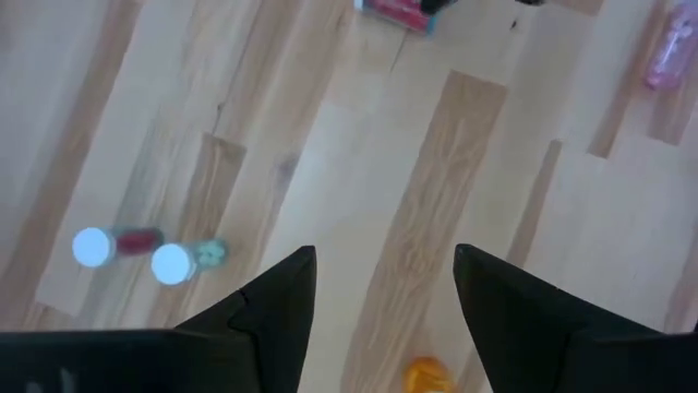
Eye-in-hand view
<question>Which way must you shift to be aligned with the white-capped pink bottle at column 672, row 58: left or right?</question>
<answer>right</answer>
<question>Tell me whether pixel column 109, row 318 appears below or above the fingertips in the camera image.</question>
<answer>Below.</answer>
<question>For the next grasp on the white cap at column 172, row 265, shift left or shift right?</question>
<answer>left</answer>
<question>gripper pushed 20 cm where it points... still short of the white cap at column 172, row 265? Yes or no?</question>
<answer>No.</answer>
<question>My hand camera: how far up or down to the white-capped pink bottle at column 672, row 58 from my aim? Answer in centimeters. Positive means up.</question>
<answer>6.5</answer>
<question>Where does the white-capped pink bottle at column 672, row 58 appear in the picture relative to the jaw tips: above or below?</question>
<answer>Above.</answer>
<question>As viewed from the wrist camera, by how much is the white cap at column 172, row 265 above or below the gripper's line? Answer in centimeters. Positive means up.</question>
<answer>-6.2</answer>
